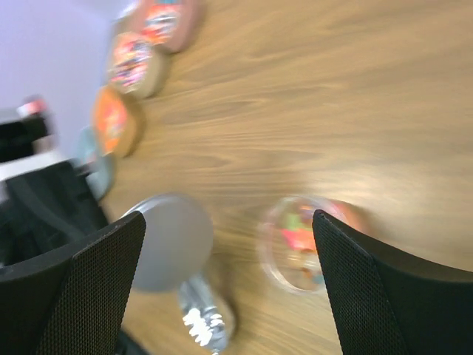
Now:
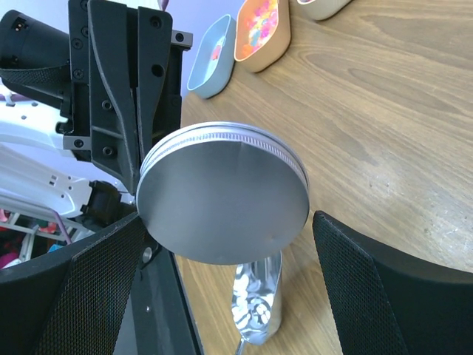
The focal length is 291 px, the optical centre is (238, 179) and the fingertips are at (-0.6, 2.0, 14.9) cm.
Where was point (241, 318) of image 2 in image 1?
[204, 337]
